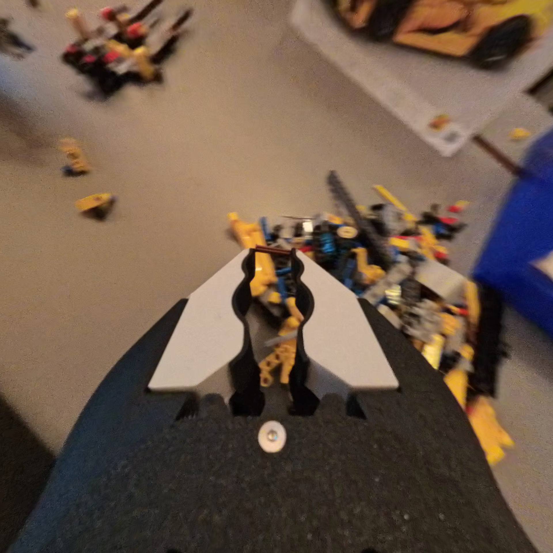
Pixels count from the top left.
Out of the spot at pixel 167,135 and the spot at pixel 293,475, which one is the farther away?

the spot at pixel 167,135

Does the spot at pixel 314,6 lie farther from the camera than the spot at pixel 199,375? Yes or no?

yes

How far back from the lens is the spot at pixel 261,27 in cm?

28.6cm

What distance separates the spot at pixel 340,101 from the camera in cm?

27.6cm

